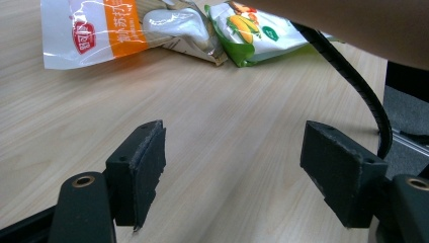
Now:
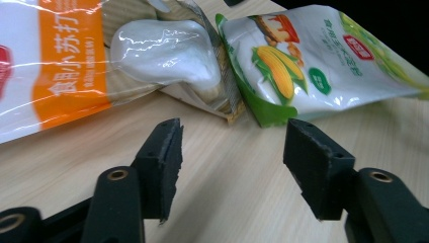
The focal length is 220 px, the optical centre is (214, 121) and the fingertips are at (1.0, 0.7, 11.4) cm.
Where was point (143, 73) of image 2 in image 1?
[163, 33]
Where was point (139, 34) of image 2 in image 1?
[158, 16]
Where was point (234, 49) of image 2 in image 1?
[216, 21]
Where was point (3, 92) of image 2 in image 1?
[94, 43]
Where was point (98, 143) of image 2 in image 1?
[140, 75]
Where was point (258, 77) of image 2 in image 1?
[230, 31]
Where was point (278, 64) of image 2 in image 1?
[241, 23]
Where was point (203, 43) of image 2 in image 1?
[197, 18]
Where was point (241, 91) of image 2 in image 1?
[223, 45]
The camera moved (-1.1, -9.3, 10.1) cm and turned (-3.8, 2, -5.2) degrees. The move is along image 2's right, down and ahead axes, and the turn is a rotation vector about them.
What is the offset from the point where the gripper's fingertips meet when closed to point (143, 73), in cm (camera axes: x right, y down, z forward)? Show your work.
Match in image 1: (163, 33)
Lens distortion: small
Corrected for the turn = (163, 33) rotated by (3.8, -2, 5.2) degrees = (162, 10)
Parallax in y = 10 - 73 = -63 px
Pixels from centre = 10 - 121 = -111 px
Depth = (focal length * move down - pixels from centre * move ahead) / parallax = (220 * (-9.3) - (-111) * 10.1) / (-63) = (-2046 - (-1121.1)) / (-63) = -924.9 / (-63) = 14.7 cm
Right of the camera = (x - centre x) * depth / focal length = (143 - 214) * 14.7 / 220 = -4.7 cm
Down from the camera = (y - centre y) * depth / focal length = (73 - 121) * 14.7 / 220 = -3.2 cm
Offset = (right, down, depth) - fingertips = (-4.7, -3.2, 14.7) - (1.0, 0.7, 11.4) = (-5.7, -3.9, 3.3) cm
Would closing now pinch that exact spot? no
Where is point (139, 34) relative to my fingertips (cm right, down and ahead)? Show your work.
Match in image 1: (158, 16)
Lens distortion: small
Corrected for the turn = (158, 16) rotated by (3.8, -2, 5.2) degrees = (158, -9)
Parallax in y = -9 - 34 = -43 px
Pixels from centre = -9 - 121 = -130 px
Depth = (focal length * move down - pixels from centre * move ahead) / parallax = (220 * (-9.3) - (-130) * 10.1) / (-43) = (-2046 - (-1313)) / (-43) = -733 / (-43) = 17.0 cm
Right of the camera = (x - centre x) * depth / focal length = (139 - 214) * 17.0 / 220 = -5.8 cm
Down from the camera = (y - centre y) * depth / focal length = (34 - 121) * 17.0 / 220 = -6.7 cm
Offset = (right, down, depth) - fingertips = (-5.8, -6.7, 17.0) - (1.0, 0.7, 11.4) = (-6.8, -7.4, 5.6) cm
Would closing now pinch that exact spot? no
